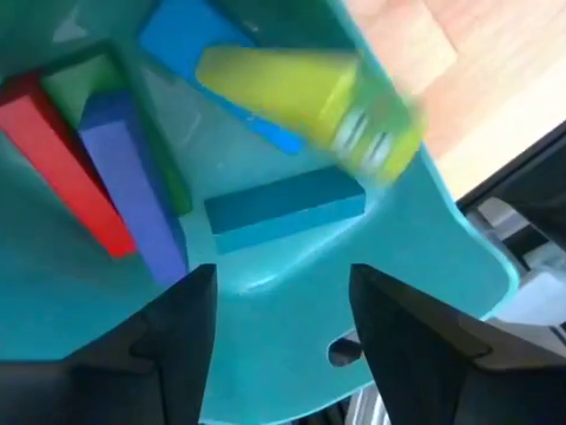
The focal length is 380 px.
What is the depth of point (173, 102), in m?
0.15
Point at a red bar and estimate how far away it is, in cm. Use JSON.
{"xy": [22, 111], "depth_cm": 11.9}
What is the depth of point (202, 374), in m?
0.09
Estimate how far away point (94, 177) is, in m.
0.14
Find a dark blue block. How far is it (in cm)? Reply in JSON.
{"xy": [114, 141], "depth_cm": 11.9}
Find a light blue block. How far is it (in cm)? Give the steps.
Position in the image: (258, 214)
Edge pixels: (212, 227), (361, 187)
Span in pixels = sqrt((361 - 212)**2 + (227 - 187)**2) = 154 px
Physical span ~ 7.4 cm
Distance = focal length * physical span / span in pixels = 380 * 7.4 / 154 = 18.3 cm
